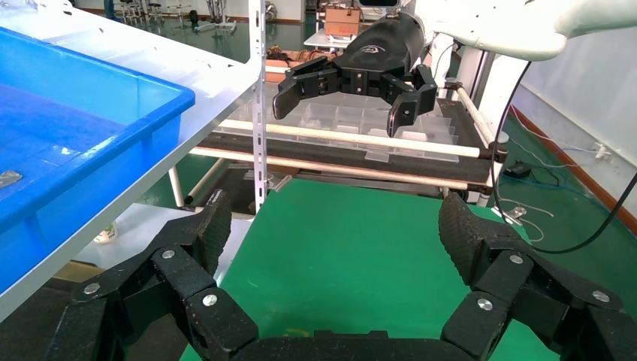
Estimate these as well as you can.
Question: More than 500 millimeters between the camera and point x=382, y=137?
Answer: Yes.

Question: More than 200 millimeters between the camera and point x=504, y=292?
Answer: No.

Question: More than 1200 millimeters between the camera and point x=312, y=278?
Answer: No.

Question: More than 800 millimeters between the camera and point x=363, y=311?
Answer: No.

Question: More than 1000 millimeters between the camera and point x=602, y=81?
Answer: Yes.

